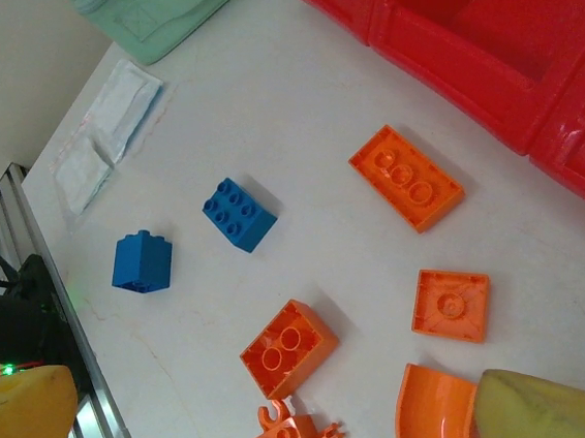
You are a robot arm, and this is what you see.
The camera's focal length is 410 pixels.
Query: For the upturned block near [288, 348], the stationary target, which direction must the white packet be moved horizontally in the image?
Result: Right
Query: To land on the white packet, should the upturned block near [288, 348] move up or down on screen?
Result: Up
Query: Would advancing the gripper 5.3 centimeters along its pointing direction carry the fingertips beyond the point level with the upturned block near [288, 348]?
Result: No
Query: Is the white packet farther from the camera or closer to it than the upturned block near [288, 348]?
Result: Farther
